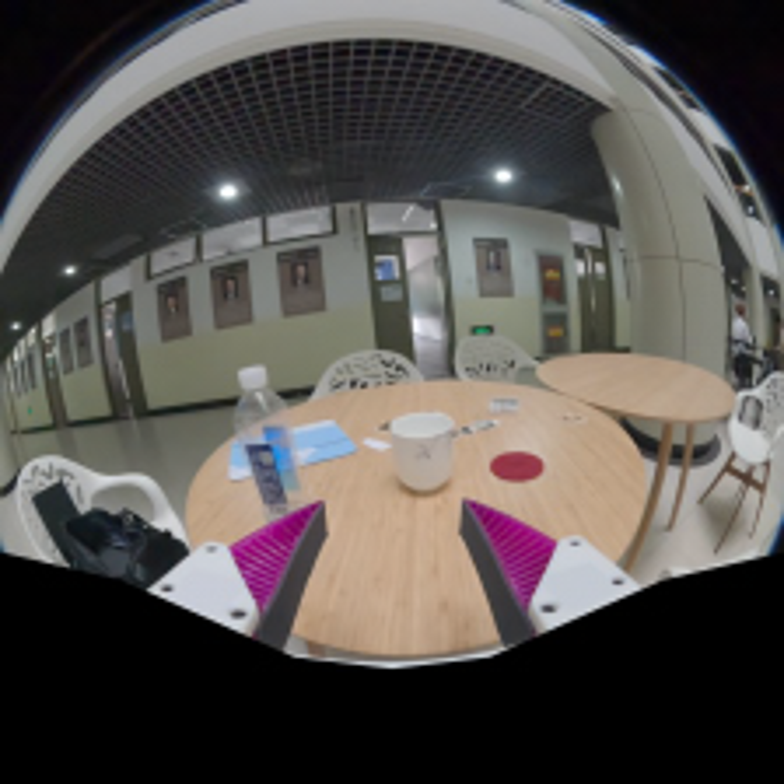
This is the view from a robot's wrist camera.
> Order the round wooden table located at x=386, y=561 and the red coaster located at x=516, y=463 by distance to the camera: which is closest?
The round wooden table.
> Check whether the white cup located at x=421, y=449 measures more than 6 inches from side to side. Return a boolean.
False
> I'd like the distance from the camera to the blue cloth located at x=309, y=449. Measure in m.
0.593 meters.
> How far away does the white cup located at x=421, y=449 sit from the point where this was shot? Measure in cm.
38.5 centimeters.
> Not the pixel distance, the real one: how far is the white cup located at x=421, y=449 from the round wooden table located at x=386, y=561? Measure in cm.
14.9 centimeters.
